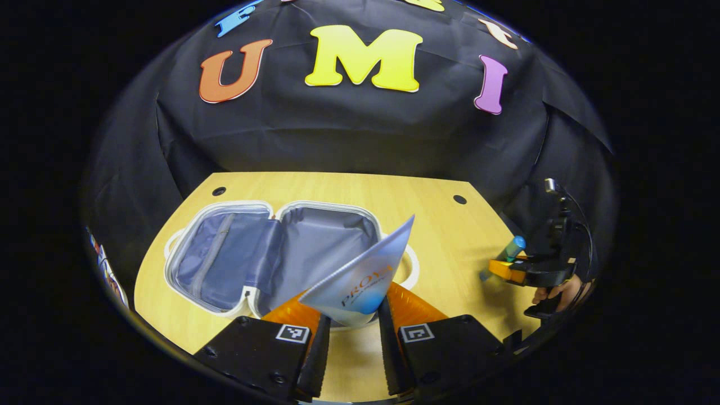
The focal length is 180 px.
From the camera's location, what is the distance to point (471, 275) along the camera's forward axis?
1.014 feet

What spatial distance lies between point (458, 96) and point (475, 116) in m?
0.104

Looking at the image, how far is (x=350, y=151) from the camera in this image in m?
0.542

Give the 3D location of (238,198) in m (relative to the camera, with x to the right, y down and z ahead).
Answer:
(-0.359, -0.021, 0.445)

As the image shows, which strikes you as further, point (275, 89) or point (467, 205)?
point (467, 205)

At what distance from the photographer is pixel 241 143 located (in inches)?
18.72

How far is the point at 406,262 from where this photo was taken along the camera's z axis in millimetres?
331

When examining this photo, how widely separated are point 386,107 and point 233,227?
53.3cm

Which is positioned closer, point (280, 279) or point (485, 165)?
point (280, 279)

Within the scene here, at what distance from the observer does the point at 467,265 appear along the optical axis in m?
0.333

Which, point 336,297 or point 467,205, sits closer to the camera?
point 336,297

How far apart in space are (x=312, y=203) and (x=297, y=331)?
314mm

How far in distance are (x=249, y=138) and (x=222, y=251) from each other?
42.0 centimetres

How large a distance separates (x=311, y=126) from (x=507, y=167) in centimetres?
79.8

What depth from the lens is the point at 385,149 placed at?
21.45 inches

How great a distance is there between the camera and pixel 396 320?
78 millimetres

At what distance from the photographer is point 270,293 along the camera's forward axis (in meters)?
0.221

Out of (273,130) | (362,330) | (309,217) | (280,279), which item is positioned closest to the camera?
(362,330)

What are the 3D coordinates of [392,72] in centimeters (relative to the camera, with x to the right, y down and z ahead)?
(9.7, -43.1, 37.1)

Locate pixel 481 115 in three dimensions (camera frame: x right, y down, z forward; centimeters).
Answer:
(43.0, -35.8, 44.2)

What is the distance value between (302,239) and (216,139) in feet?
1.761

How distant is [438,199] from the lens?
20.79 inches

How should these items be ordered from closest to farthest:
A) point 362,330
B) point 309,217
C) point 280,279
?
1. point 362,330
2. point 280,279
3. point 309,217
